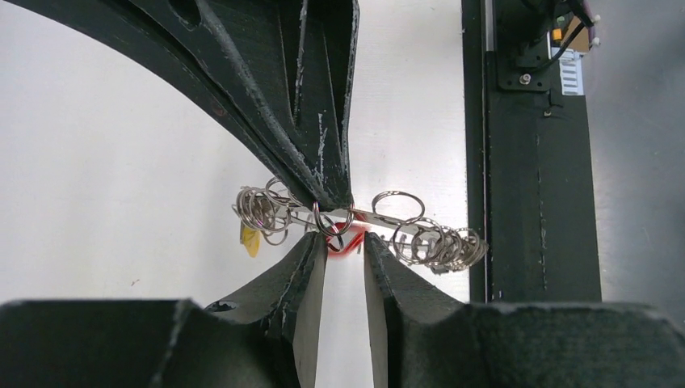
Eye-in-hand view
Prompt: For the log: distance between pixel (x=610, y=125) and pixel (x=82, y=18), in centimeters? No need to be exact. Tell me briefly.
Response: The 3D distance between pixel (x=610, y=125) and pixel (x=82, y=18) comes to 55 centimeters.

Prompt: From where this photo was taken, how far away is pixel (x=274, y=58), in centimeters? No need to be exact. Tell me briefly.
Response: Measured from the camera, pixel (x=274, y=58) is 12 centimeters away.

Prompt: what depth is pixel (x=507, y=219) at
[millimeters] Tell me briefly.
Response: Pixel (x=507, y=219) appears at a camera distance of 435 millimeters.

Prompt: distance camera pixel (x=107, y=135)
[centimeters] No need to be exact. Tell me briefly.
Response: From the lens, pixel (x=107, y=135) is about 48 centimeters away.

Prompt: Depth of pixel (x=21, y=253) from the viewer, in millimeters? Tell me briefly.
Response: Pixel (x=21, y=253) has a depth from the camera of 446 millimeters.

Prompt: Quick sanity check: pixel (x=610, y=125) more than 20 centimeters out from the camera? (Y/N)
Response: Y

